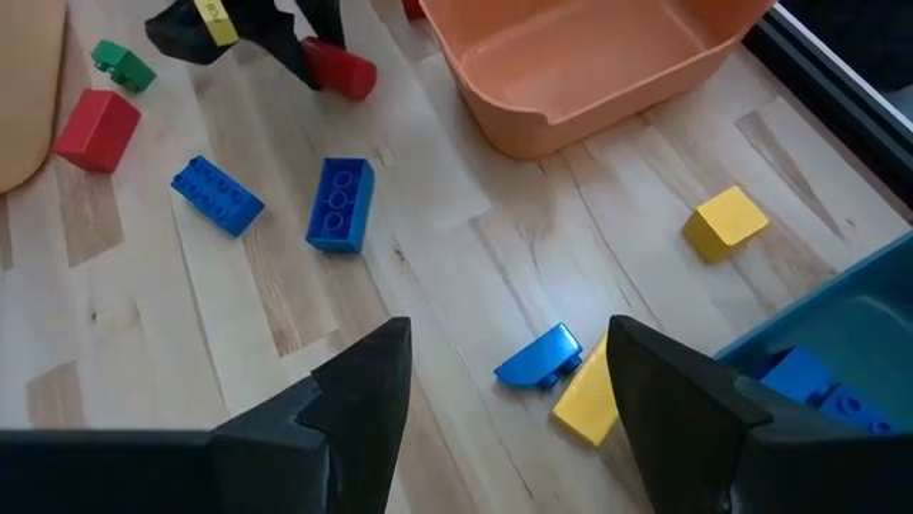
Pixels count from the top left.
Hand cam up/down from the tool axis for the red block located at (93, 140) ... up
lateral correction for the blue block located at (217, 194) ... left
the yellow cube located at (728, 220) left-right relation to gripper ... right
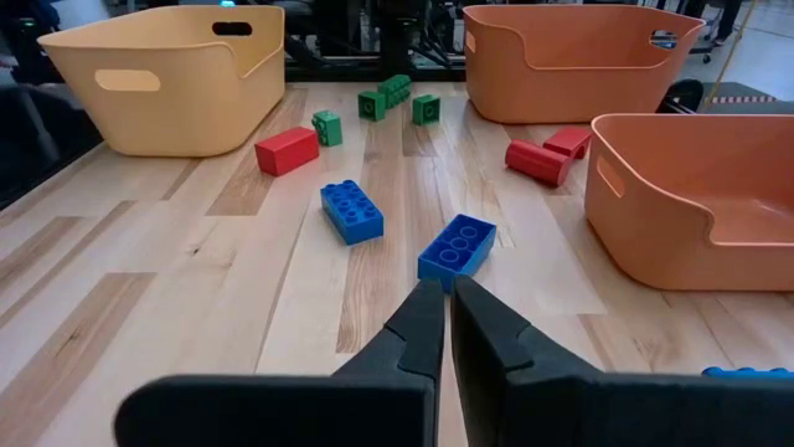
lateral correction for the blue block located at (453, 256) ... right
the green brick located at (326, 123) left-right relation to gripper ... left
